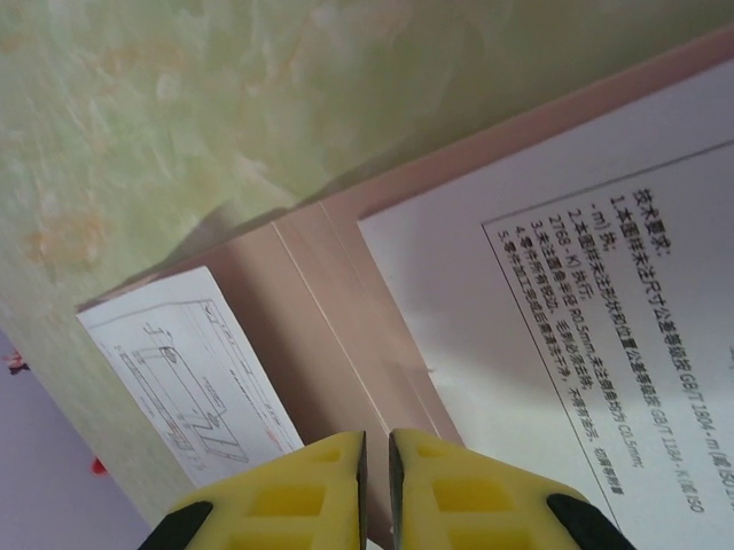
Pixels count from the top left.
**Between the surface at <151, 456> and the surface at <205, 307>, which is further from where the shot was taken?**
surface at <151, 456>

